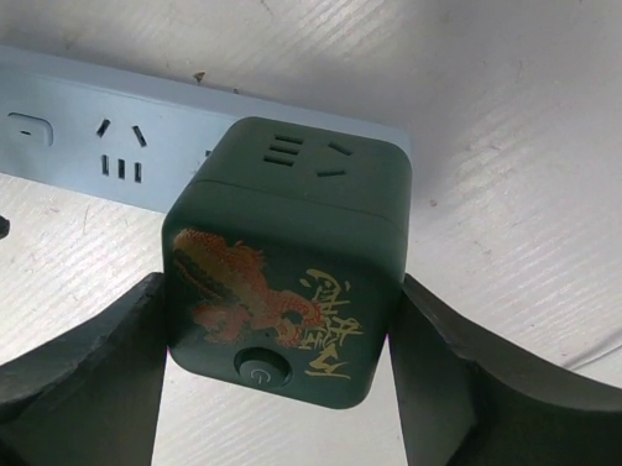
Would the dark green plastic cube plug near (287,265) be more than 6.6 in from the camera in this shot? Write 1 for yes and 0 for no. 0
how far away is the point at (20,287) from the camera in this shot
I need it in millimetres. Maybe 251 mm.
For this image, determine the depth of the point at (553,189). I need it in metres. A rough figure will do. 0.20 m.
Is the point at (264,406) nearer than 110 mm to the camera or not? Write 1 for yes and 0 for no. 0
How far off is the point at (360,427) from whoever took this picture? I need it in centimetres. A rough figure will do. Roughly 25 cm.
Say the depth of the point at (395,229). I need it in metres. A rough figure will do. Depth: 0.12 m.
